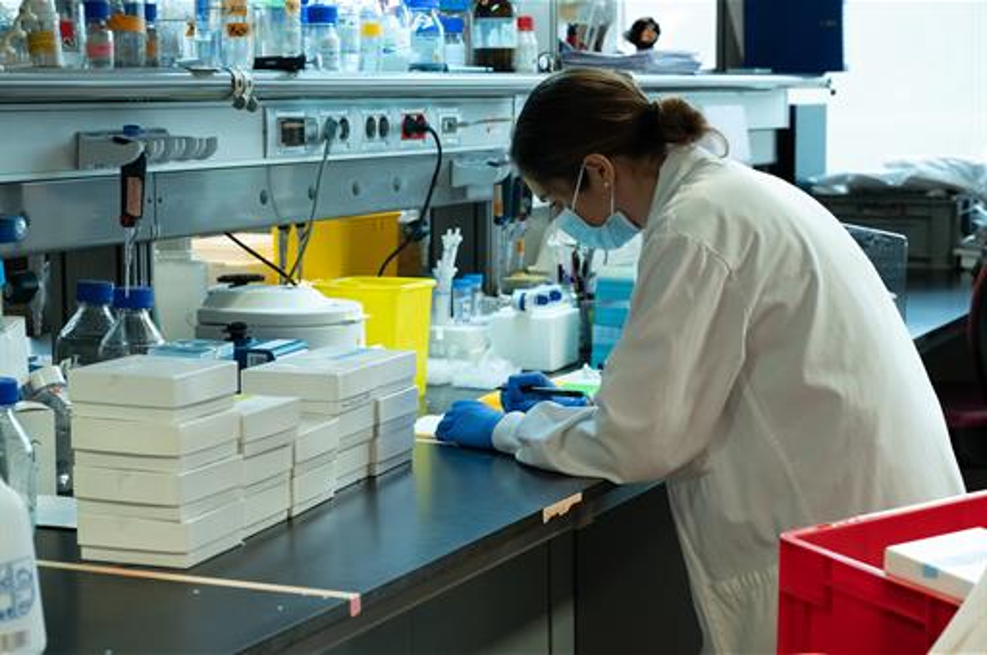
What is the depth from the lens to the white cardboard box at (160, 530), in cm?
185.3
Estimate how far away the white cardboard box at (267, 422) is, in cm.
198.3
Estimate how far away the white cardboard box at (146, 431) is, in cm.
182.8
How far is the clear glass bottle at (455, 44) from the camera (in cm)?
338.1
